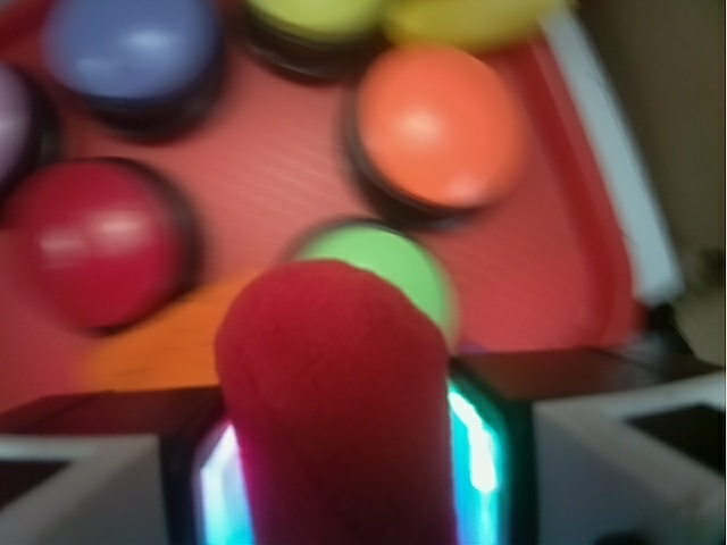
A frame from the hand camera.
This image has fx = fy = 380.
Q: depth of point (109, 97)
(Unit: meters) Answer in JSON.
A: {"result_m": 0.152}
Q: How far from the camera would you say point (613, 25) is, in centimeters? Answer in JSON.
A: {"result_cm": 19.0}
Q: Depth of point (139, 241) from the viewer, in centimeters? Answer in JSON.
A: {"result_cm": 15.0}
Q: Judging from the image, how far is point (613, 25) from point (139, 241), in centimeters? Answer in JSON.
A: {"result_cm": 27.1}
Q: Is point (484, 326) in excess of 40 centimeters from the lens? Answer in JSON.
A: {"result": false}
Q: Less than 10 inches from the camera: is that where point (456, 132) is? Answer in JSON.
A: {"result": true}
